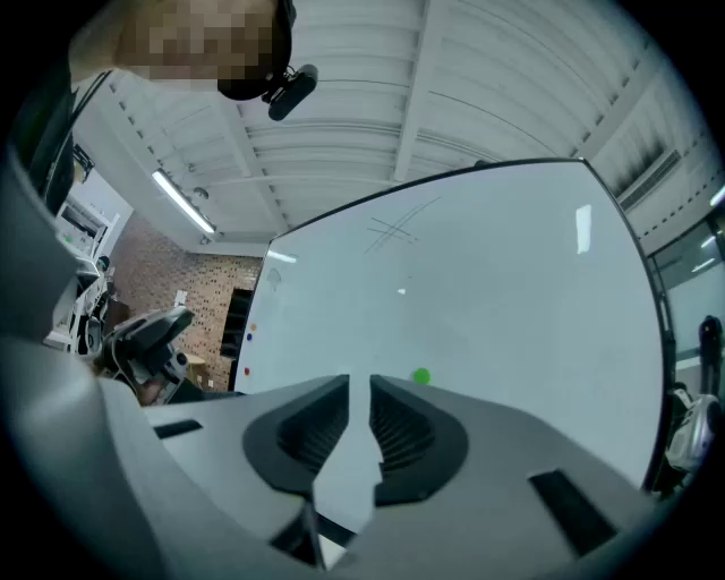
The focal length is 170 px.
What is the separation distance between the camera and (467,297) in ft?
0.886

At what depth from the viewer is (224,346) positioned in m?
1.571

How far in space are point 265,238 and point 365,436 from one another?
3.164 m

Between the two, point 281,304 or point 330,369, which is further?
point 281,304

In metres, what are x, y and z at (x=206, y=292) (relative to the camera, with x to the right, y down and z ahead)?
(-2.775, 0.082, 2.424)

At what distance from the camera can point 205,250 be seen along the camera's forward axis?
8.522 ft

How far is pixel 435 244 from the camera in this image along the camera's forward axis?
1.111 feet

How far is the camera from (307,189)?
1791 millimetres

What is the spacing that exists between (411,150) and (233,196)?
2.257m

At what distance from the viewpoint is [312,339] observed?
0.421 m

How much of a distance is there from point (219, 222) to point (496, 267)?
361.1 centimetres

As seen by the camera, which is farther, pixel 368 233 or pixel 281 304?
pixel 281 304

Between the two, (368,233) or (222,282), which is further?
(222,282)

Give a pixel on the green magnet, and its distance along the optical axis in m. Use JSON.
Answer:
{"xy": [421, 377], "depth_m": 0.261}

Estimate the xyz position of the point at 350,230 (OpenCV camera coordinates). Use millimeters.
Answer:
(-37, -171, 492)

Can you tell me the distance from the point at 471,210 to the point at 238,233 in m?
3.484

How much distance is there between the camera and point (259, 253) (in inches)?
102.35

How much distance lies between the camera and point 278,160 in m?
1.419
